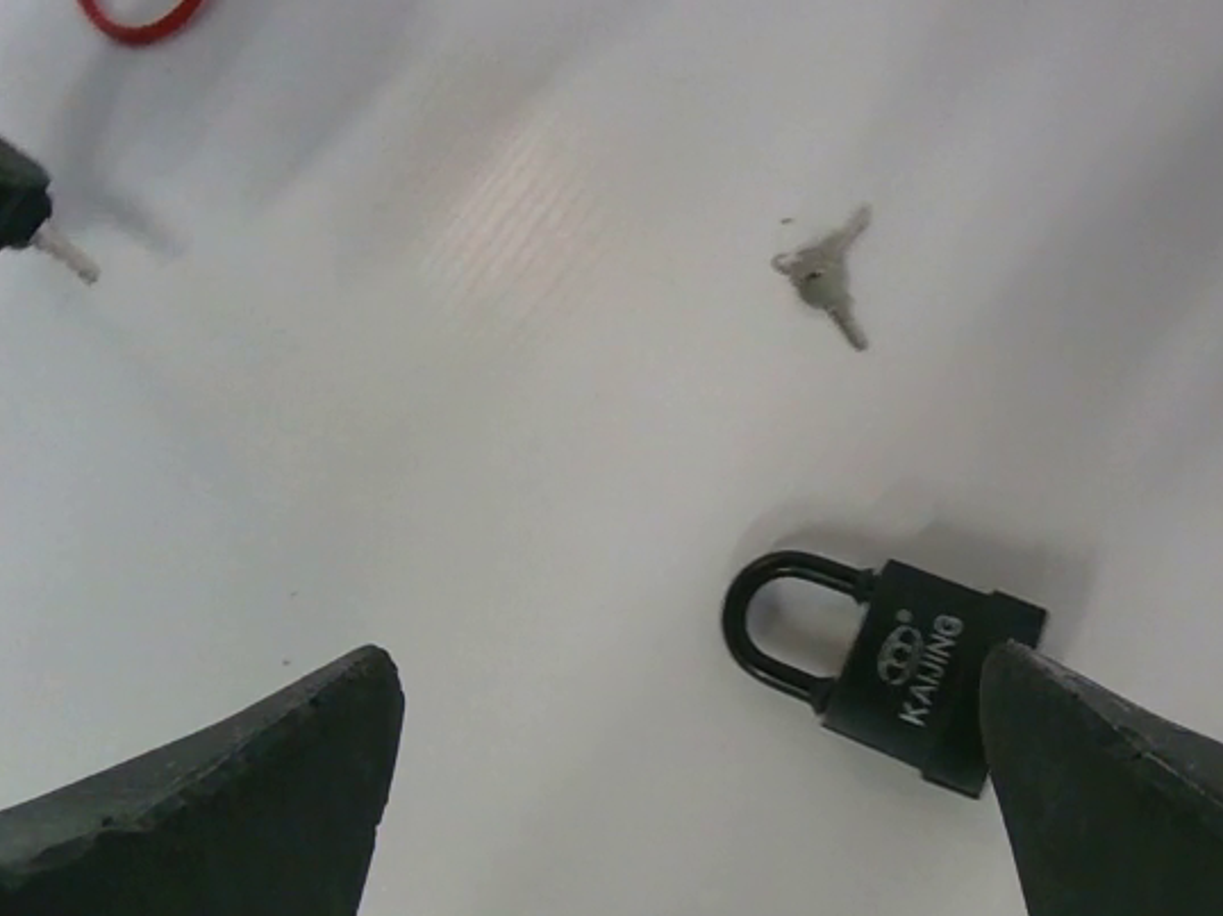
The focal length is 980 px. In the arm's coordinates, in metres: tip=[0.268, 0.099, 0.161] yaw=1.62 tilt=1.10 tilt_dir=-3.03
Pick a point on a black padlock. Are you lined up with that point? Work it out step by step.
Black padlock: at (899, 698)
Where the gripper would land if lowered straight down: (758, 709)
Error right in the image ≈ 0.041 m
Error up in the image ≈ 0.001 m
Image right, in the arm's axes = (cos(yaw), sin(yaw)) = (cos(1.62), sin(1.62)) = (-0.049, 0.999)
Image up, in the arm's axes = (-sin(yaw), cos(yaw)) = (-0.999, -0.049)
Move = error right · image right + error up · image up = 0.041 · (-0.049, 0.999) + 0.001 · (-0.999, -0.049) = (-0.003, 0.041) m
Goal = tip + move = (0.268, 0.099) + (-0.003, 0.041) = (0.265, 0.140) m
Length of the move = √((-0.003)² + 0.041²) = 0.041 m
Lined up (within 0.02 m)? 0.041 ≥ 0.02, so no
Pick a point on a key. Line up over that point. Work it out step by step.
Key: at (812, 267)
Where the gripper would land if lowered straight down: (758, 709)
Error right in the image ≈ 0.021 m
Error up in the image ≈ 0.144 m
Image right, in the arm's axes = (cos(yaw), sin(yaw)) = (cos(1.62), sin(1.62)) = (-0.049, 0.999)
Image up, in the arm's axes = (-sin(yaw), cos(yaw)) = (-0.999, -0.049)
Move = error right · image right + error up · image up = 0.021 · (-0.049, 0.999) + 0.144 · (-0.999, -0.049) = (-0.145, 0.014) m
Goal = tip + move = (0.268, 0.099) + (-0.145, 0.014) = (0.123, 0.113) m
Length of the move = √((-0.145)² + 0.014²) = 0.146 m
Lined up before the move (within 0.02 m)? 0.146 ≥ 0.02, so no
